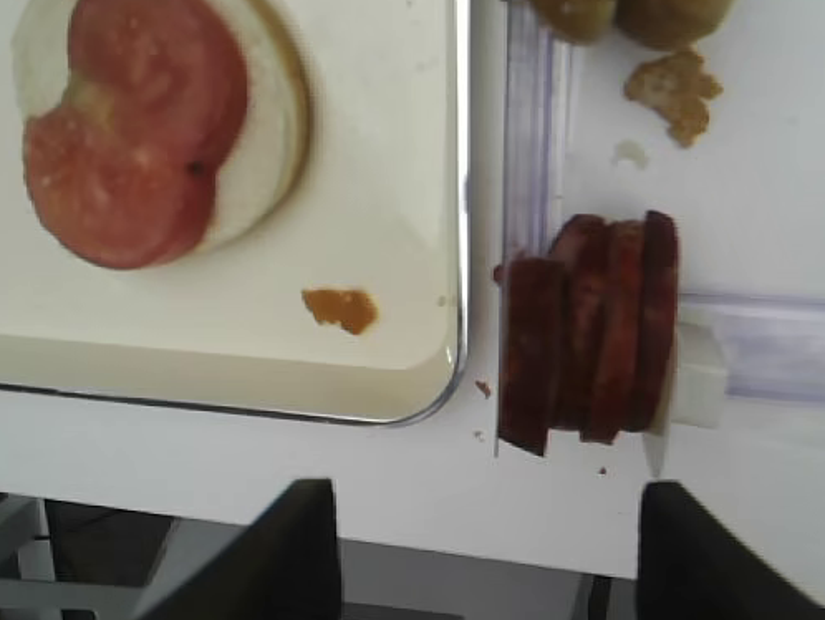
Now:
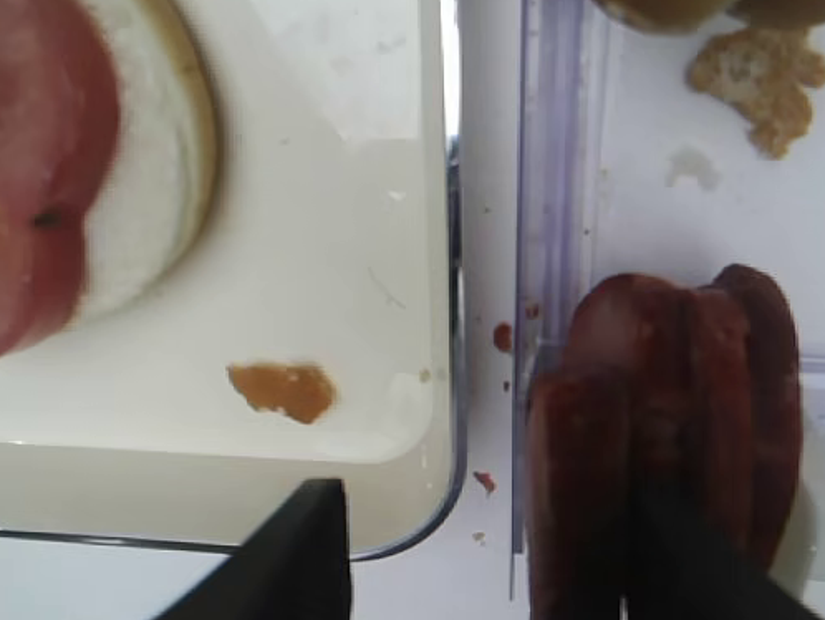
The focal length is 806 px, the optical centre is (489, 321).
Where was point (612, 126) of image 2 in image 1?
[574, 122]
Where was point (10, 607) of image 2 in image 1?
[120, 485]
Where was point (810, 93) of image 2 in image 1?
[706, 102]
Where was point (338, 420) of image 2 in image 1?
[378, 333]
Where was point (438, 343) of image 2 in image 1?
[451, 277]
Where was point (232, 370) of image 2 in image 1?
[305, 293]
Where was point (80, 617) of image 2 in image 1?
[173, 494]
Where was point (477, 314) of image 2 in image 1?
[482, 257]
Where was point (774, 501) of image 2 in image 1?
[654, 345]
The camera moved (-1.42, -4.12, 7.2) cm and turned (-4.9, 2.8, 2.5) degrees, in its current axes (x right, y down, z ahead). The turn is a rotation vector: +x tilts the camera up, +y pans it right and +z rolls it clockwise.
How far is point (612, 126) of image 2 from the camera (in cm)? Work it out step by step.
In image 1: (574, 122)
Lens distortion: small
Without the rotation = (574, 122) rotated by (4.9, -2.8, -2.5) degrees = (526, 45)
Parallax in x = 526 - 612 = -86 px
Pixels from centre = 526 - 489 = 37 px
Depth = (focal length × move right - pixels from centre × move ahead) / parallax = (806 × (-1.42) - 37 × 7.2) / (-86) = (-1144.52 - 266.4) / (-86) = -1410.92 / (-86) = 16.4 cm
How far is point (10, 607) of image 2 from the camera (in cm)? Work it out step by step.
In image 1: (120, 485)
Lens distortion: small
Without the rotation = (120, 485) rotated by (4.9, -2.8, -2.5) degrees = (83, 434)
Parallax in y = 434 - 607 = -173 px
Pixels from centre = 434 - 321 = 113 px
Depth = (focal length × move down - pixels from centre × move ahead) / parallax = (806 × (-4.12) - 113 × 7.2) / (-173) = (-3320.72 - 813.6) / (-173) = -4134.32 / (-173) = 23.9 cm
